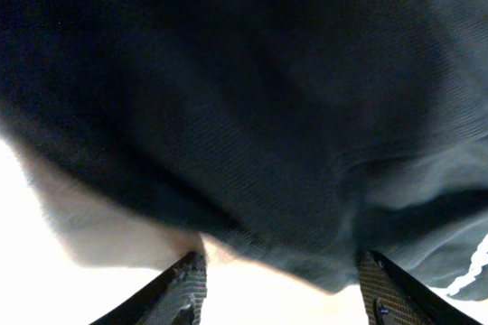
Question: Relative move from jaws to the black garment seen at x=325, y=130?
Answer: Go 0.014 metres right, 0.042 metres up and 0.014 metres forward.

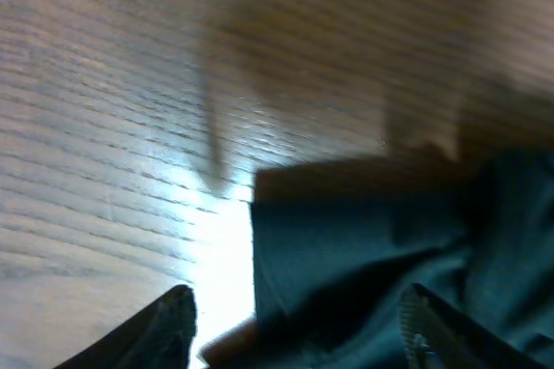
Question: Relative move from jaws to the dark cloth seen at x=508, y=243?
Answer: Go 0.063 metres right, 0.013 metres up and 0.011 metres forward.

